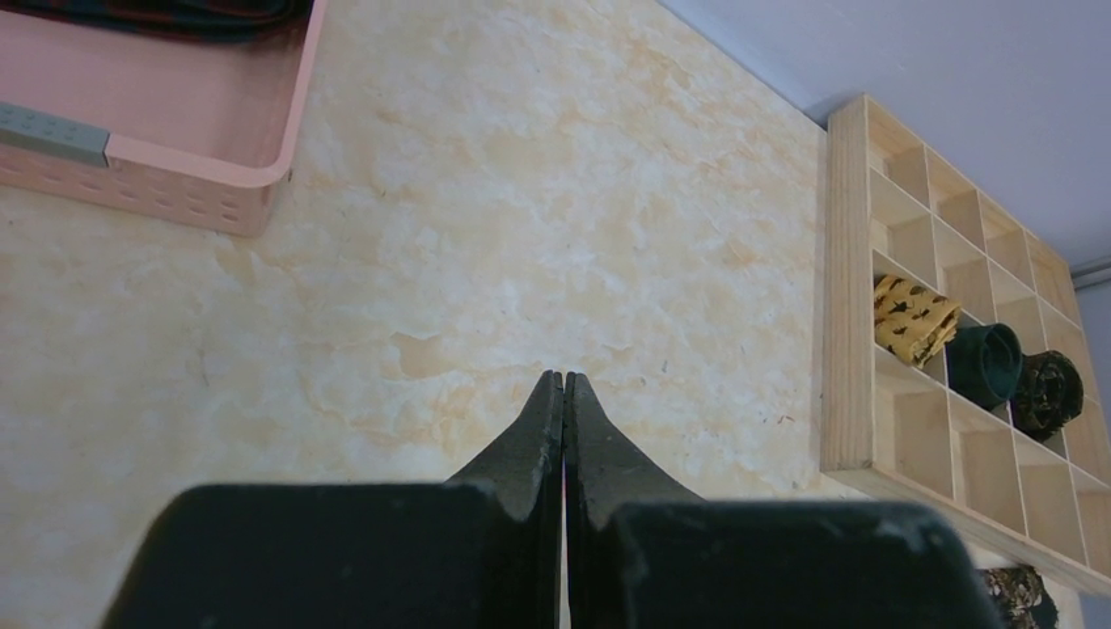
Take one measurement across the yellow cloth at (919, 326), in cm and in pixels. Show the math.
Physical span ≈ 7.3 cm
Edge pixels: (874, 305), (948, 340)
Span in the image = √((948 − 874)² + (340 − 305)²) = 82 px
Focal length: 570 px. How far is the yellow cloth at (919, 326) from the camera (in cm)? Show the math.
Depth = focal length × physical span / span in the image = 570 × 7.3 / 82 = 50.7 cm
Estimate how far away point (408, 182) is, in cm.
37.8
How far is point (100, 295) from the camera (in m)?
0.275
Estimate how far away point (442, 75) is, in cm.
42.0
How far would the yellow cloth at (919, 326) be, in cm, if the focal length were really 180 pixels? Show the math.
Depth = focal length × physical span / span in the image = 180 × 7.3 / 82 = 16.0 cm
